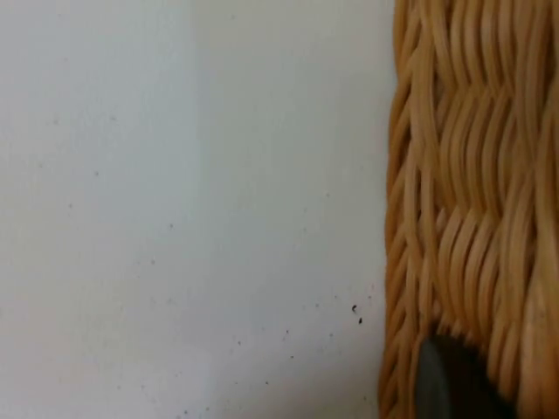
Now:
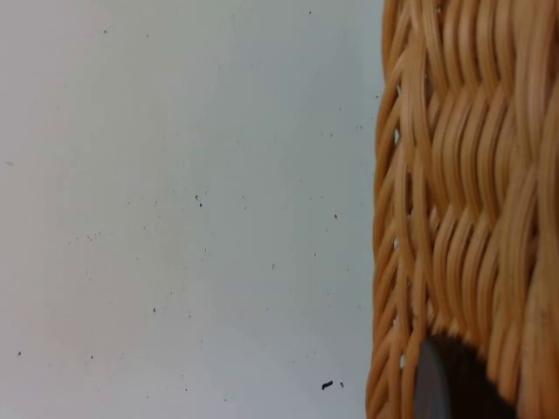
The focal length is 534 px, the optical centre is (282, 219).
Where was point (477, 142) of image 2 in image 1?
moved
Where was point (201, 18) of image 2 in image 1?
out of view
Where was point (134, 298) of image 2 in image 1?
out of view
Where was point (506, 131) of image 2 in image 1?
moved
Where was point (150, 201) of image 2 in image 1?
[280, 334]
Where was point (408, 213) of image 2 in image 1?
moved
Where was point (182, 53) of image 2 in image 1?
[340, 20]
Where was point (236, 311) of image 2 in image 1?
out of view
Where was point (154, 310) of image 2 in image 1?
out of view
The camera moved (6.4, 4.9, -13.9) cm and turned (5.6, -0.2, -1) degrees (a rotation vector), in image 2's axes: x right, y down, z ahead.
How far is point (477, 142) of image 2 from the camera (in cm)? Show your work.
In image 1: it moved, so can't triangulate
Depth by eye ≈ 9.7 cm
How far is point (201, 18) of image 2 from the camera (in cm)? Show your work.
In image 1: out of view, so can't triangulate
Depth by eye ≈ 27.0 cm
